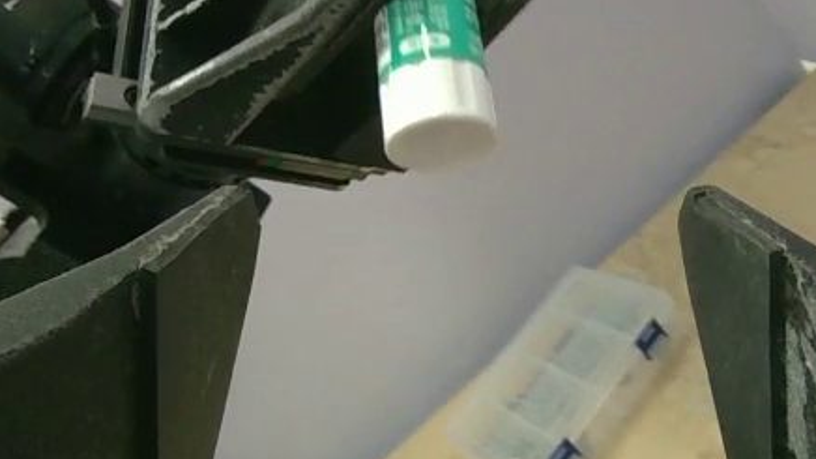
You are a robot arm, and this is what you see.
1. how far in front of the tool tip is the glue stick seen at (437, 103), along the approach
11 mm
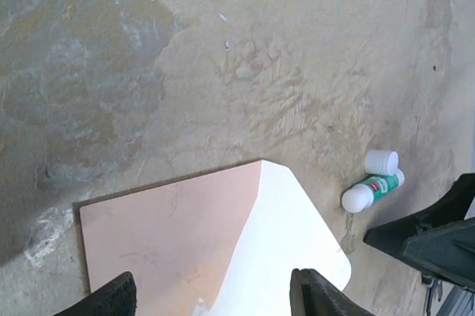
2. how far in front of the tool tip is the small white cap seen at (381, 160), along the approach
173 mm
